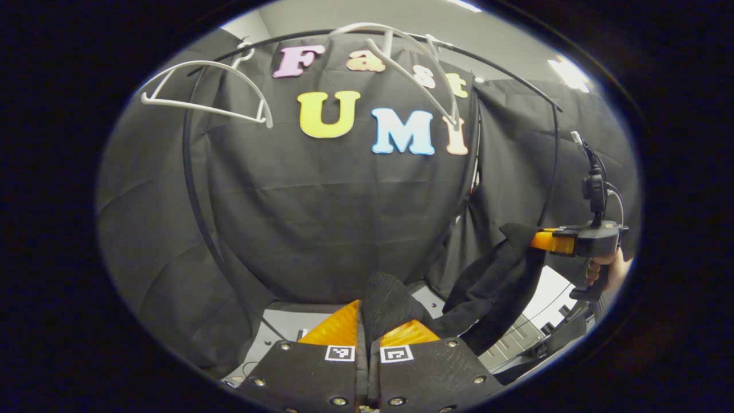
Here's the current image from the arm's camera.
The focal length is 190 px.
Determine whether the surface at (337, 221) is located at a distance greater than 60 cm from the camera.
yes

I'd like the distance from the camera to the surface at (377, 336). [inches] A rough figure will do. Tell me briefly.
Relative to the camera, the surface at (377, 336) sits at a depth of 3 in.

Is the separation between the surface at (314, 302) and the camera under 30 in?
no

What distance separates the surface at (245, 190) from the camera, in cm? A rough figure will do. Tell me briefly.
The camera sees the surface at (245, 190) at a depth of 75 cm.

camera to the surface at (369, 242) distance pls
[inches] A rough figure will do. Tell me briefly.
The depth of the surface at (369, 242) is 39 in.

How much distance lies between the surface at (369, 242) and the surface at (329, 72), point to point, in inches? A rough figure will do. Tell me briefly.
The surface at (369, 242) and the surface at (329, 72) sit about 45 in from each other.

